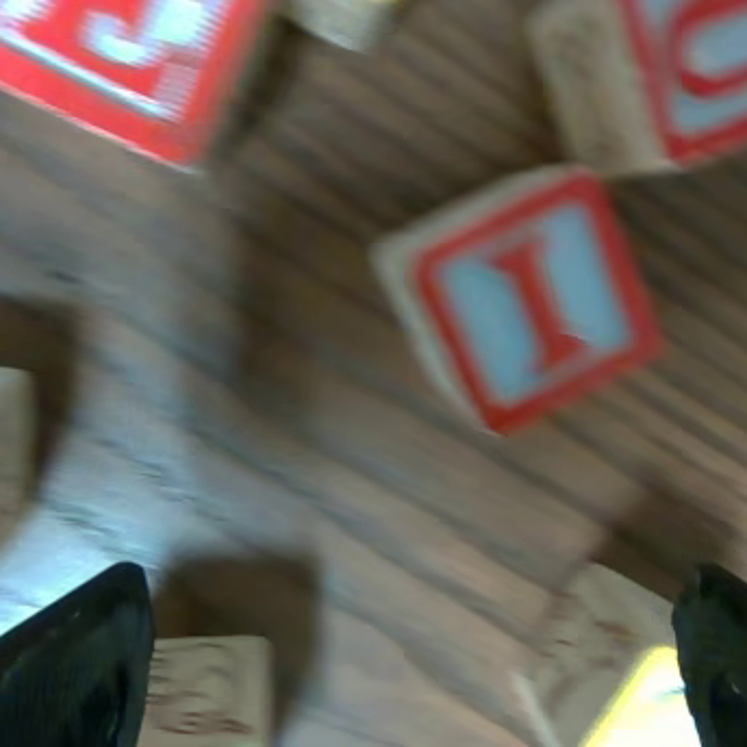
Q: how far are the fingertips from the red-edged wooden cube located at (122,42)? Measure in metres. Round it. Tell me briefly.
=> 0.08 meters from the fingertips.
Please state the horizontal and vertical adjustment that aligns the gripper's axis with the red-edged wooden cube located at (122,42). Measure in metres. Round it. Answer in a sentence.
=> The gripper should go 0.03 meters to the left and 0.07 meters up.
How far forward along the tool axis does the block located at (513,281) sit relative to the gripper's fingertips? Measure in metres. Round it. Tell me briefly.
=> 0.02 meters more.
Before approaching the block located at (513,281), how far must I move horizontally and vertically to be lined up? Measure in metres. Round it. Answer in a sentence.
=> 0.02 meters to the right and 0.04 meters up should do it.
